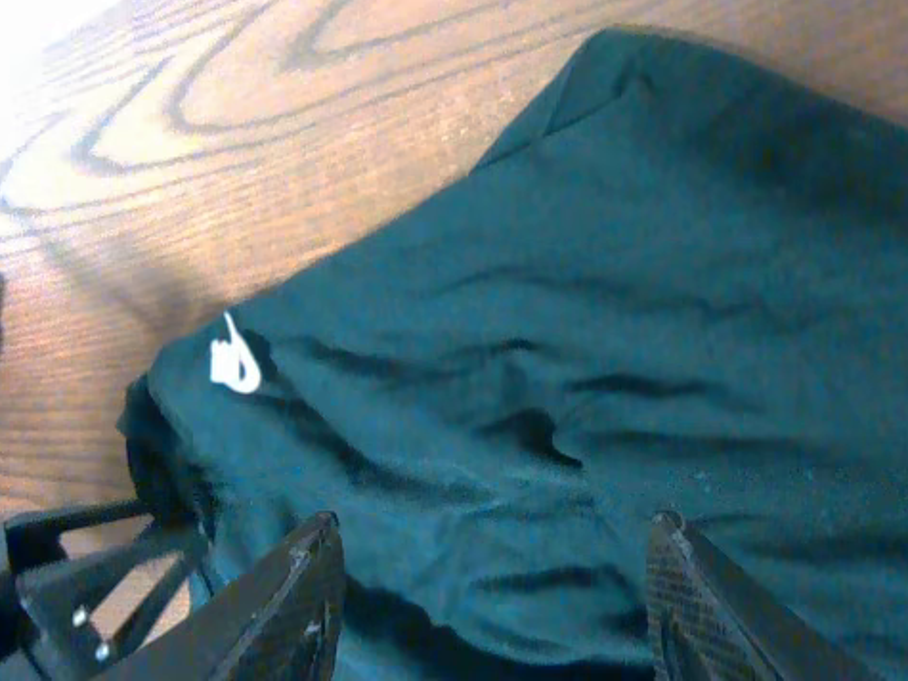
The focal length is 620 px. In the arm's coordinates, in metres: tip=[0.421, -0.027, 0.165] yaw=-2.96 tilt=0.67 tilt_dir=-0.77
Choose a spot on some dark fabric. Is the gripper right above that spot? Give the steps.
Dark fabric: at (738, 316)
Where the gripper would land: (672, 461)
Gap right in the image ≈ 0.027 m
Gap up in the image ≈ 0.058 m
Image right, in the arm's axes = (cos(yaw), sin(yaw)) = (cos(-2.96), sin(-2.96)) = (-0.984, -0.181)
Image up, in the arm's axes = (-sin(yaw), cos(yaw)) = (0.181, -0.984)
Move = gap right · image right + gap up · image up = 0.027 · (-0.984, -0.181) + 0.058 · (0.181, -0.984) = (-0.016, -0.062) m
Target = tip + move = (0.421, -0.027) + (-0.016, -0.062) = (0.405, -0.089) m
Length of the move = √((-0.016)² + (-0.062)²) = 0.064 m
Lined up (within 0.02 m)? 0.064 ≥ 0.02, so no
